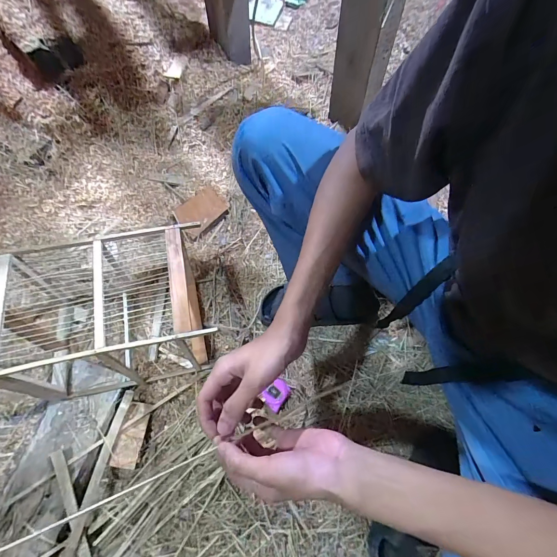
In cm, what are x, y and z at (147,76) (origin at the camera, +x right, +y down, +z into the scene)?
(-37.5, -57.5, 89.8)

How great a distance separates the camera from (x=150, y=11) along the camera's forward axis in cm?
96.6

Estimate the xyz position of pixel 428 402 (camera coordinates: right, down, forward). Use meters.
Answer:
(0.320, 0.265, 0.672)

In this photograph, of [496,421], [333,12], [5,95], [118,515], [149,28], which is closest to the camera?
[496,421]

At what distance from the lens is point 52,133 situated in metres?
0.808

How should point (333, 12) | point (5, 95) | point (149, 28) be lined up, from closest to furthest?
1. point (5, 95)
2. point (149, 28)
3. point (333, 12)

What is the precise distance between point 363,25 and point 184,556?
3.561 ft

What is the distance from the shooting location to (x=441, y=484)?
0.277 metres

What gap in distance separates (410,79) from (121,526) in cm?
83.2

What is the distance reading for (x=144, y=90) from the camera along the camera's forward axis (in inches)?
35.67

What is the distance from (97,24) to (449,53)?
104.3cm

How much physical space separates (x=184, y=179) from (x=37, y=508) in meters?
0.789

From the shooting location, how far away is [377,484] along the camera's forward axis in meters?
0.277

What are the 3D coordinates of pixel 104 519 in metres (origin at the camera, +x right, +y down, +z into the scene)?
(-0.330, 0.456, 0.596)

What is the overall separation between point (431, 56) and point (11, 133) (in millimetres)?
978

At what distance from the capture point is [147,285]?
2.590ft

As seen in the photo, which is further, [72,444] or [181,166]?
[181,166]

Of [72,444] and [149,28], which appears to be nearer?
[72,444]

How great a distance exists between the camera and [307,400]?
2.228ft

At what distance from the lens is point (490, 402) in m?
0.408

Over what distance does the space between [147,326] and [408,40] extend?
1207 mm

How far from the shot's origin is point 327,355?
0.726 metres

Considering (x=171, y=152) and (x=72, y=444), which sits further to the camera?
(x=171, y=152)
